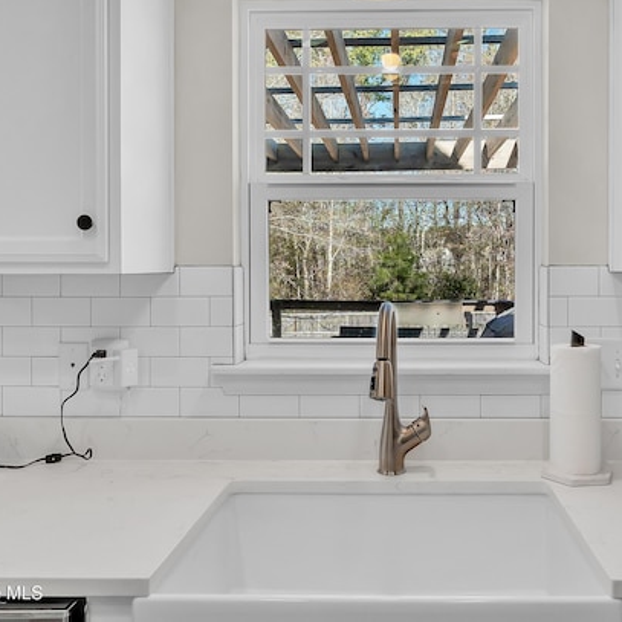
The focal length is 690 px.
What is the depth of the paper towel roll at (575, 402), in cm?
160.8
